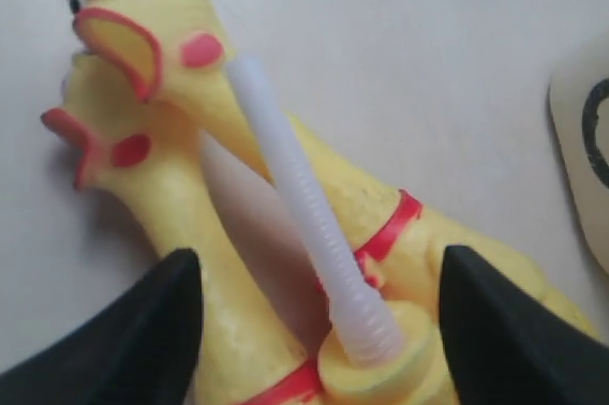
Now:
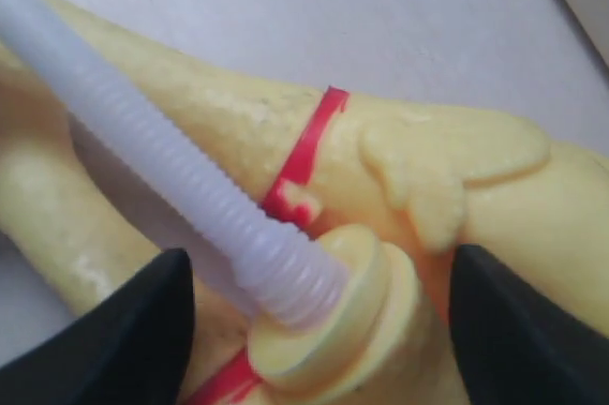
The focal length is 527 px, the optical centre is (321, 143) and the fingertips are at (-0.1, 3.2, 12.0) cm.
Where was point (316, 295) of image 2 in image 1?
[382, 346]
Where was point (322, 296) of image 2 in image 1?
[385, 348]
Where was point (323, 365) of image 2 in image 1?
[381, 396]
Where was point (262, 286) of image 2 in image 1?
[348, 328]
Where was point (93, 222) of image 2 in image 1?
[211, 233]
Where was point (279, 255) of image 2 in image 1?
[368, 311]
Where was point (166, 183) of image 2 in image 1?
[312, 241]
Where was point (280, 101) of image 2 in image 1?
[375, 194]
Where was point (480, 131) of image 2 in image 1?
[507, 264]
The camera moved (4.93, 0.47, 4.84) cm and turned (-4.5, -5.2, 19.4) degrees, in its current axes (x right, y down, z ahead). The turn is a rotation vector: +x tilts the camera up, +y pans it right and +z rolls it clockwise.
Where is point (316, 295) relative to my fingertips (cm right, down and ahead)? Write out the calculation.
In image 1: (382, 346)
Lens distortion: small
With the camera's turn undone = (382, 346) rotated by (4.5, 5.2, -19.4) degrees = (485, 265)
Disparity in x = 485 - 316 = 169 px
Pixels from centre = 485 - 321 = 164 px
Depth = (focal length * move right - pixels from centre * move ahead) / disparity = (527 * 4.93 - 164 * 4.84) / 169 = (2598.11 - 793.76) / 169 = 1804.35 / 169 = 10.7 cm
Right of the camera = (x - centre x) * depth / focal length = (316 - 321) * 10.7 / 527 = -0.1 cm
Down from the camera = (y - centre y) * depth / focal length = (295 - 143) * 10.7 / 527 = 3.1 cm
From the fingertips = (right, down, depth) - fingertips = (-0.1, 3.1, 10.7) - (-0.1, 3.2, 12.0) = (0.0, -0.1, -1.3) cm
Between the fingers? yes
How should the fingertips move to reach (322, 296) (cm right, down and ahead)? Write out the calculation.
In image 1: (385, 348)
Lens distortion: small
With the camera's turn undone = (385, 348) rotated by (4.5, 5.2, -19.4) degrees = (489, 266)
Disparity in x = 489 - 322 = 167 px
Pixels from centre = 489 - 321 = 168 px
Depth = (focal length * move right - pixels from centre * move ahead) / disparity = (527 * 4.93 - 168 * 4.84) / 167 = (2598.11 - 813.12) / 167 = 1784.99 / 167 = 10.7 cm
Right of the camera = (x - centre x) * depth / focal length = (322 - 321) * 10.7 / 527 = 0.0 cm
Down from the camera = (y - centre y) * depth / focal length = (296 - 143) * 10.7 / 527 = 3.1 cm
From the fingertips = (right, down, depth) - fingertips = (0.0, 3.1, 10.7) - (-0.1, 3.2, 12.0) = (0.1, -0.1, -1.3) cm
Between the fingers? yes
